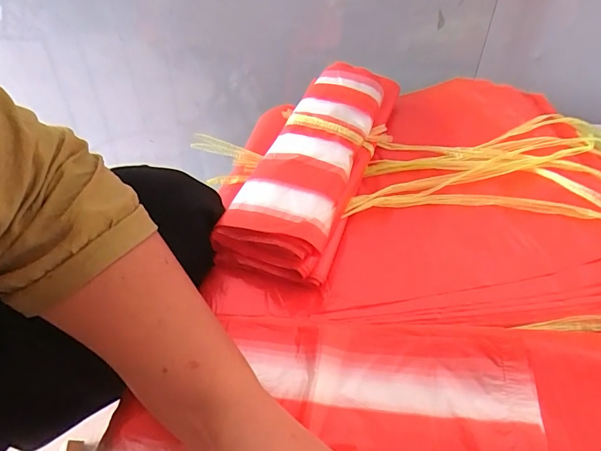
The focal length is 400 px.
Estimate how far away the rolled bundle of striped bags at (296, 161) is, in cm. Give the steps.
Endpoints: (345, 63), (262, 271)
True span ≈ 26.2 cm
Span in the image = √((345 − 262)² + (271 − 63)²) = 224 px
Depth = focal length × true span ÷ span in the image = 400 × 26.2 ÷ 224 = 46.8 cm
